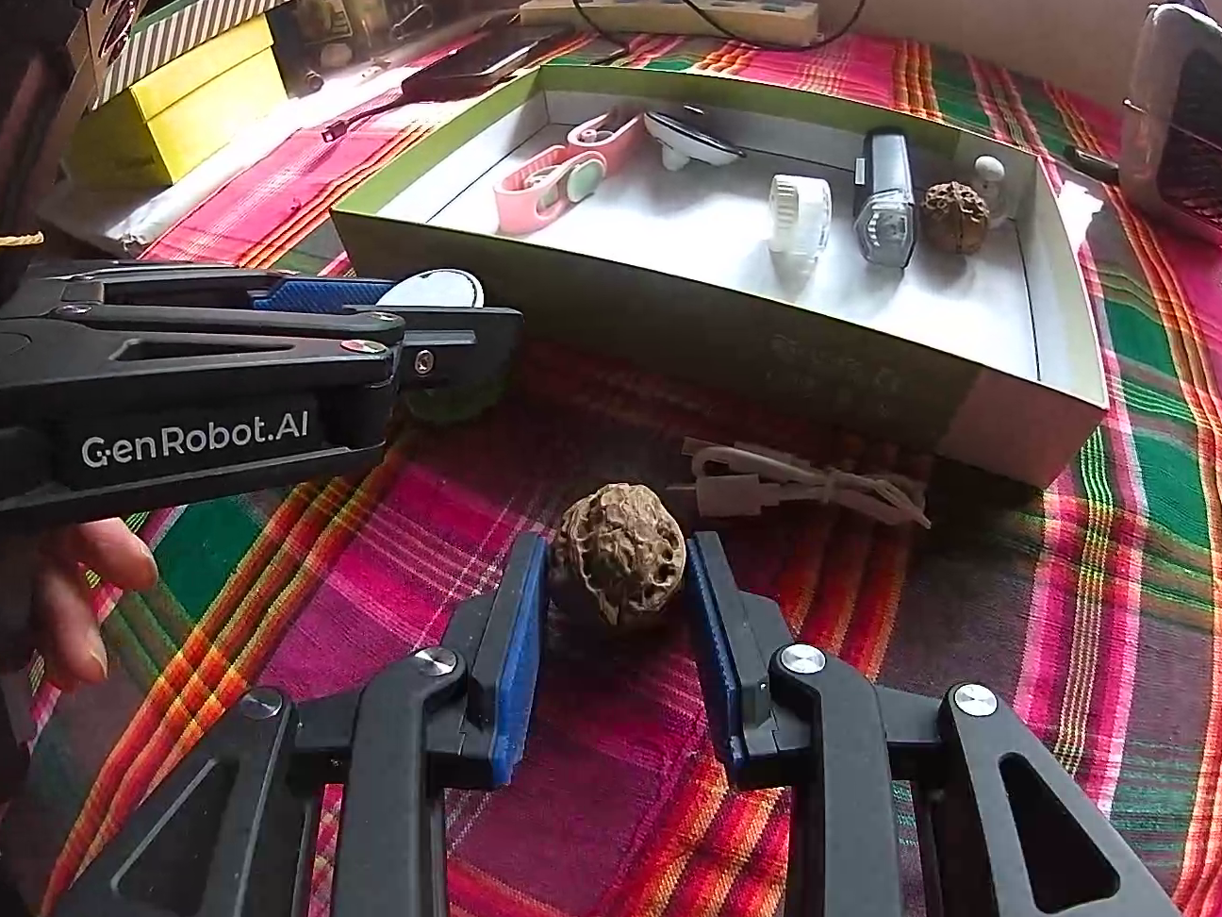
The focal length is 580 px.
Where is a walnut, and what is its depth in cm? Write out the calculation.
Pixel: (616, 548)
Opposite edges: (600, 619), (639, 485)
Size in pixels = √((639 - 600)² + (619 - 485)²) = 140 px
Physical size ≈ 2.7 cm
Depth = focal length × physical size / size in pixels = 580 × 2.7 / 140 = 11.2 cm
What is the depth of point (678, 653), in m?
0.12
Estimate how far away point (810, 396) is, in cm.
14.4
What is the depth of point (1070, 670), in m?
0.10
